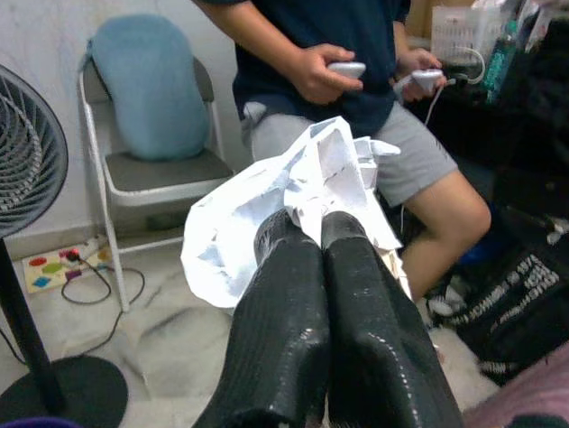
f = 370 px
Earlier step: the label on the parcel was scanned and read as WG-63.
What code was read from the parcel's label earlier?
The code read from the parcel's label was WG-63.
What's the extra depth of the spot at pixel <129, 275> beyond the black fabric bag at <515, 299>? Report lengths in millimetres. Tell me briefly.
I'd say 314 millimetres.
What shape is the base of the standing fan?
The base of the fan is round.
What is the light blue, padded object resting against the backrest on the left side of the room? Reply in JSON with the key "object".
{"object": "cushion"}
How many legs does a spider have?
A spider has eight legs.
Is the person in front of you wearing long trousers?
No, they're wearing shorts.
